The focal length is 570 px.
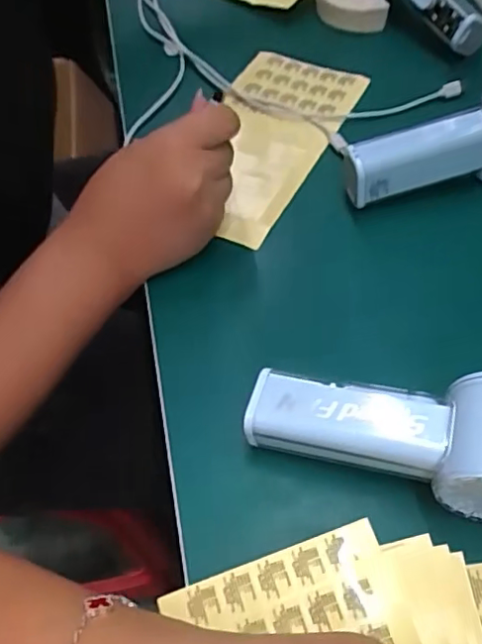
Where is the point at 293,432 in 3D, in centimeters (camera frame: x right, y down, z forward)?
(2.7, 5.6, 27.9)

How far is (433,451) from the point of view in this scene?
25.2 centimetres

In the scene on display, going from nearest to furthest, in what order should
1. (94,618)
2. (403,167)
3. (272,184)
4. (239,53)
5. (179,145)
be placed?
1. (94,618)
2. (179,145)
3. (403,167)
4. (272,184)
5. (239,53)

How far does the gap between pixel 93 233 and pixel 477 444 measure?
9.67 inches

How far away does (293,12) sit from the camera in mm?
573

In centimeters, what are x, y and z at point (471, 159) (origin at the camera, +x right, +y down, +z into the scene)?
(16.1, -11.2, 39.7)

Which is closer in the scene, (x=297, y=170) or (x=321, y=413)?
(x=321, y=413)

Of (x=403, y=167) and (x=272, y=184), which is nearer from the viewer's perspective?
(x=403, y=167)

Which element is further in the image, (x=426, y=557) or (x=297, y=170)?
(x=297, y=170)

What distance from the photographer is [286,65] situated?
523 mm

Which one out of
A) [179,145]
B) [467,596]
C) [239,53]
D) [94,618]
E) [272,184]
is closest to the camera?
[94,618]

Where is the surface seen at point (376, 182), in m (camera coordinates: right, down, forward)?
(0.094, -0.093, 0.394)

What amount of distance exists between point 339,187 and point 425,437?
229 mm

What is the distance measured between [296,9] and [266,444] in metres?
0.451

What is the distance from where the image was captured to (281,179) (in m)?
0.433

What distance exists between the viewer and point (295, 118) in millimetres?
483

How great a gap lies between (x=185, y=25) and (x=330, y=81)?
7.26 inches

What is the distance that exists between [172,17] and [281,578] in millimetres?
552

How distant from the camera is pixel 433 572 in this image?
9.86 inches

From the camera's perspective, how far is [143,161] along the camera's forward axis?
1.151 feet

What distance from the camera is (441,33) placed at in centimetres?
50.9

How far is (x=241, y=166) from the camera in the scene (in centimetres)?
43.9
